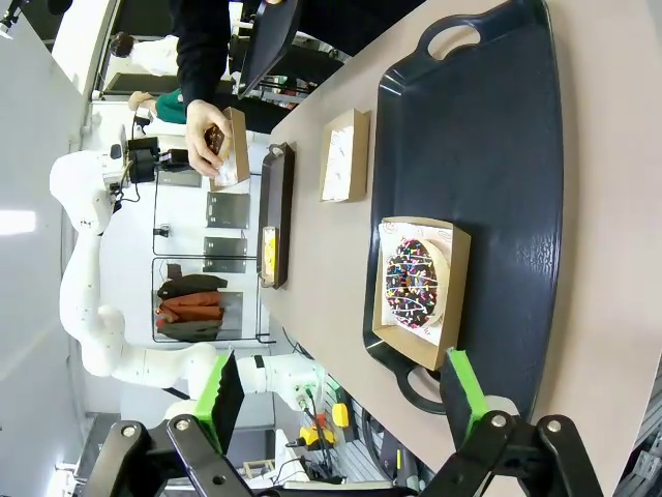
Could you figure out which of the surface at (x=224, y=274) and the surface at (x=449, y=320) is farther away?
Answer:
The surface at (x=224, y=274) is the farther one.
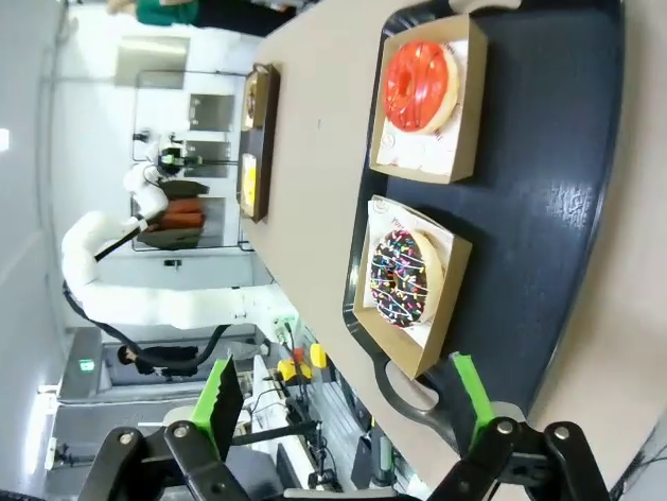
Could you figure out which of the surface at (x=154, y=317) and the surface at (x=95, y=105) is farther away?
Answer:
The surface at (x=95, y=105) is the farther one.
